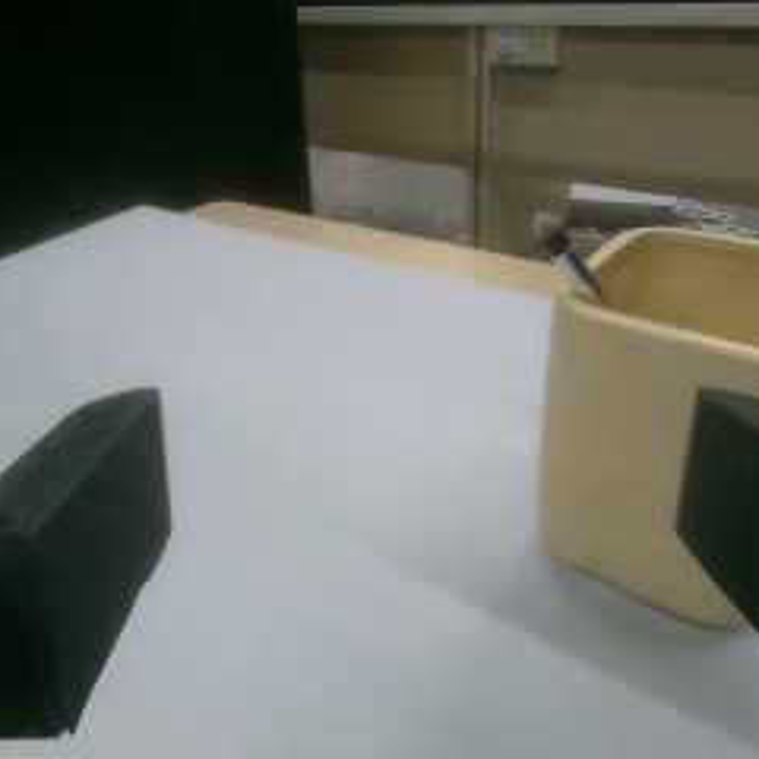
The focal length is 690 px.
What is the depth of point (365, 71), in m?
1.742
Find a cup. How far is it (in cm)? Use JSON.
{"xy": [738, 314], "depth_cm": 24.5}
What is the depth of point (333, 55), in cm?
177.1
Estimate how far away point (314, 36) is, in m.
1.775
